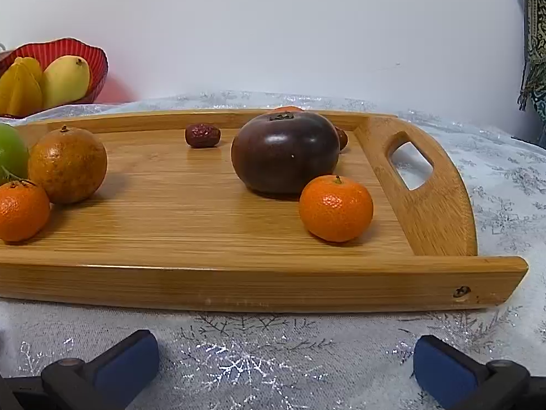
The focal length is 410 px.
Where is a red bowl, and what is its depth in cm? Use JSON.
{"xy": [97, 64], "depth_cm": 55.7}
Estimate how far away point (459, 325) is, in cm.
17.0
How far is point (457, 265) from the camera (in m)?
0.161
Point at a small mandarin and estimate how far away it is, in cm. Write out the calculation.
Pixel: (335, 208)
Opposite edges: (298, 209), (373, 209)
Size in the image = 373 − 298 = 75 px
Physical size ≈ 3.8 cm
Distance = focal length × physical size / size in the image = 410 × 3.8 / 75 = 20.8 cm
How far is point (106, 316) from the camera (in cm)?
17.0
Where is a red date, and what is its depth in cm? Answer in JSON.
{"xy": [201, 134], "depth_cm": 32.3}
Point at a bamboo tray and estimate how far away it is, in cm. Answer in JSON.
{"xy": [182, 282], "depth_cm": 16.2}
